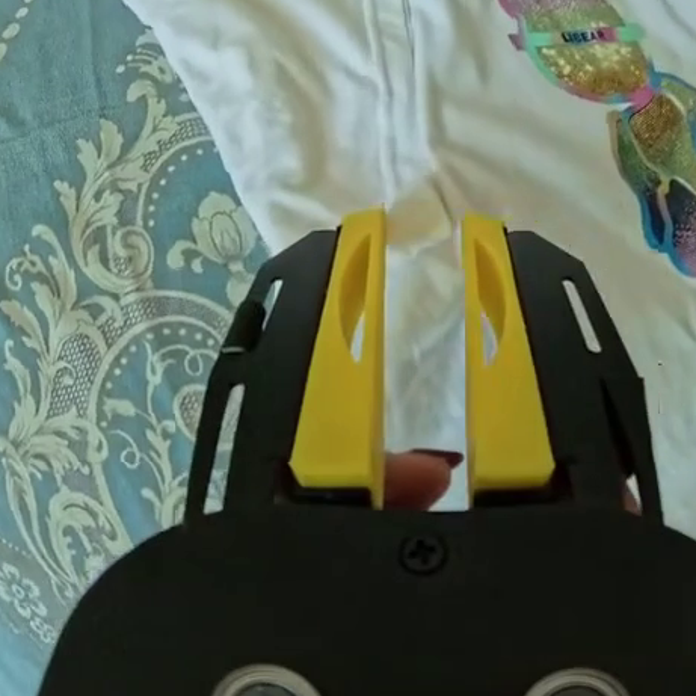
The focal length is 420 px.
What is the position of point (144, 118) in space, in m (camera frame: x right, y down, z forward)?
(-0.139, -0.138, 0.235)

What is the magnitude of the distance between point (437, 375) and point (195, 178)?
0.185 m

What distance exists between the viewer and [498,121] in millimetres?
238

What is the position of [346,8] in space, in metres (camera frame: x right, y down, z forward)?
(-0.010, -0.228, 0.228)

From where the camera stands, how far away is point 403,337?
0.239 m

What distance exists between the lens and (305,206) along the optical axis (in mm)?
234

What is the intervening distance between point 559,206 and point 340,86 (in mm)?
164

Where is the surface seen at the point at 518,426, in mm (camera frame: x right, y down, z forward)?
(29, 15, 70)

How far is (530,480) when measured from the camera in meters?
0.065

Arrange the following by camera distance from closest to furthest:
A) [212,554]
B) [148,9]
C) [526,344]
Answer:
[212,554] → [526,344] → [148,9]

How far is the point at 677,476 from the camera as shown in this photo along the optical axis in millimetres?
256

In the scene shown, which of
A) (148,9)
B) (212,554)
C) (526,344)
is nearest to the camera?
(212,554)

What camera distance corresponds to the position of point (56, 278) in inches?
9.30

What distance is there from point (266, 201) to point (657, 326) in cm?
27.5

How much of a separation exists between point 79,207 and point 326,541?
268 mm

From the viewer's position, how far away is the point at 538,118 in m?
0.239

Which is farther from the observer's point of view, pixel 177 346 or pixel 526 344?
pixel 177 346

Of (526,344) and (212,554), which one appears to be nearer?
(212,554)

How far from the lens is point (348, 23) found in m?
0.230

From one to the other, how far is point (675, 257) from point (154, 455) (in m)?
0.375

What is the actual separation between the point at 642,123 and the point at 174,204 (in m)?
0.346

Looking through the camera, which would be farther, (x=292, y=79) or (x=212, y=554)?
(x=292, y=79)

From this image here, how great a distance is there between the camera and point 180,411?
0.794ft
